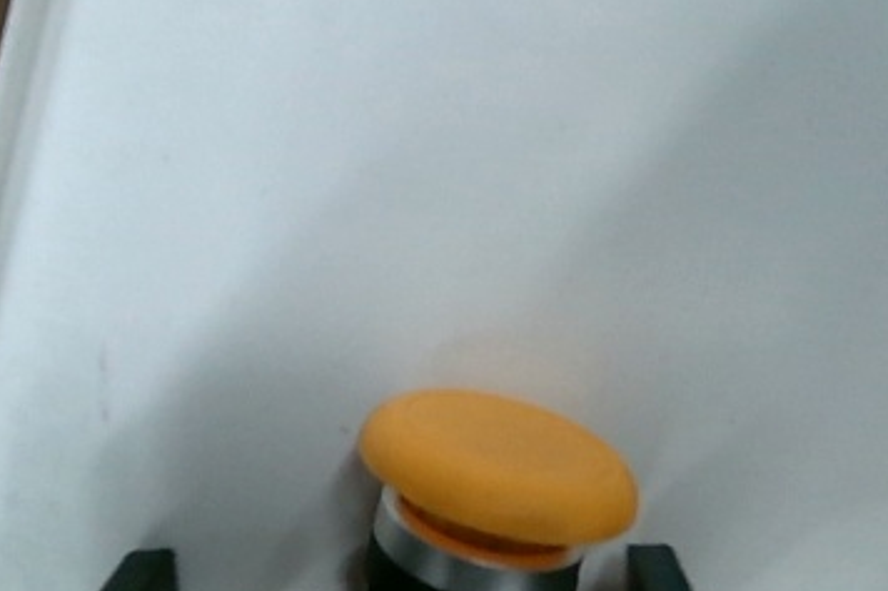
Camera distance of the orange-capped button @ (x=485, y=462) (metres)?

0.136m

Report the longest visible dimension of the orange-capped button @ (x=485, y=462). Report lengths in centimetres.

4.2cm

